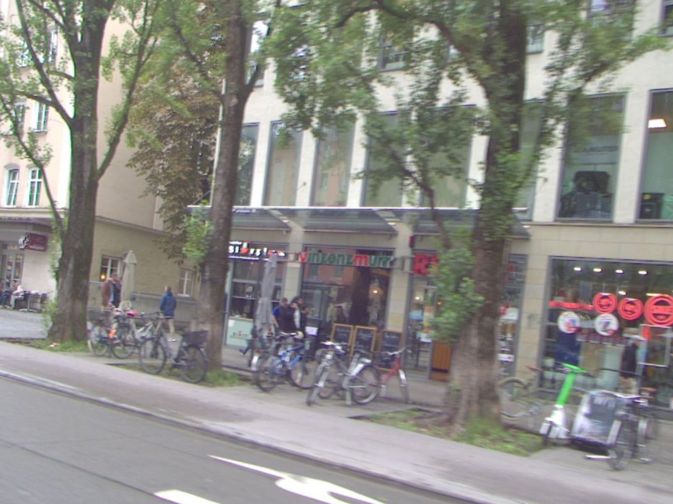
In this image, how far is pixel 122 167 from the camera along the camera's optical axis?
30.1m

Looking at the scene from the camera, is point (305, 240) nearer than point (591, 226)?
No

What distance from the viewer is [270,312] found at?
15531mm

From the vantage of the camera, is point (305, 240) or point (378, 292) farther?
point (378, 292)

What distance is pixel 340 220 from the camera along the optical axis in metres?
20.2

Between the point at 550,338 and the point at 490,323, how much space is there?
7094 mm

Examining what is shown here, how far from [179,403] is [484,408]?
15.2ft

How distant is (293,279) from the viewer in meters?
20.8

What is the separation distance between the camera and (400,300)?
18.5m

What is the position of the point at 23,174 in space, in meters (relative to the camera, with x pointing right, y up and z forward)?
(-13.79, 3.25, 29.95)

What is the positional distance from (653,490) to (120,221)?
87.2 ft

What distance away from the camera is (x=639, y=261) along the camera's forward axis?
50.0 feet

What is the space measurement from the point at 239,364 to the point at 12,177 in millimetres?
20592

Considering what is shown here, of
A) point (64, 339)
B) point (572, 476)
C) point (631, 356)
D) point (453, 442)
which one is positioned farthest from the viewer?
point (64, 339)

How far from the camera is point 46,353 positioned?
13655 mm

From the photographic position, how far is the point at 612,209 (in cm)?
1600

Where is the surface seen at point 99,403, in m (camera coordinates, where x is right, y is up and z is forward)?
(-3.36, -2.07, 9.29)

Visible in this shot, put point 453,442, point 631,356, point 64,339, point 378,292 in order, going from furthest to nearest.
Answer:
point 378,292, point 64,339, point 631,356, point 453,442

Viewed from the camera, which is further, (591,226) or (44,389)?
(591,226)

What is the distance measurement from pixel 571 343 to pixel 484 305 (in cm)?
702

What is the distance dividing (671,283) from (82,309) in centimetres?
1440

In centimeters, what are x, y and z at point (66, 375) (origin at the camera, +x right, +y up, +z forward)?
(-454, -202, 1111)

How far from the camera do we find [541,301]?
16.4 meters
